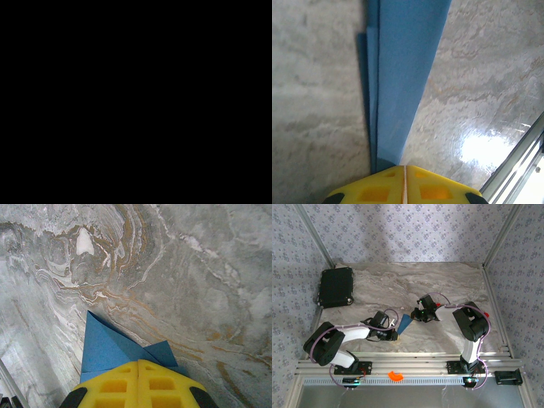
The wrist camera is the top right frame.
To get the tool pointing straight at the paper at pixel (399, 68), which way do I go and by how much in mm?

About 2 mm to the left and 54 mm up.

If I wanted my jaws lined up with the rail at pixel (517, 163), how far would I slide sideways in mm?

147 mm to the right or so.

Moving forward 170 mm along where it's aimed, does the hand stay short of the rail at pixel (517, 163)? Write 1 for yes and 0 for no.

0

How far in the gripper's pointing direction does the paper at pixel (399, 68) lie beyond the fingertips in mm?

The paper at pixel (399, 68): 9 mm.

